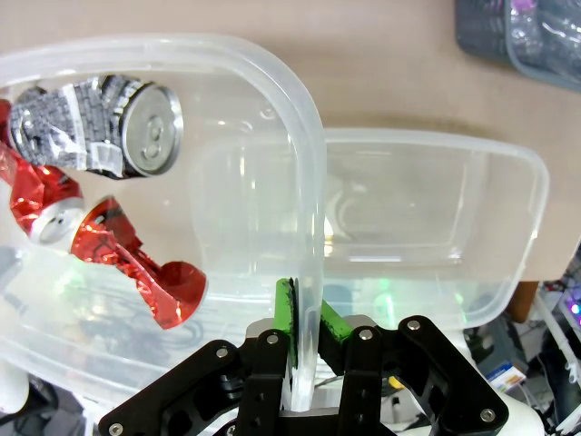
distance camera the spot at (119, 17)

Maybe 10.8 in.

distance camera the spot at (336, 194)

Maybe 14.4 in.

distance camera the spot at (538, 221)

Maybe 9.8 in.

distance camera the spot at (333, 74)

Maybe 11.8 in.

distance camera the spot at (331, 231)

Maybe 15.3 in.

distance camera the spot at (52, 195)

Maybe 6.7 in.

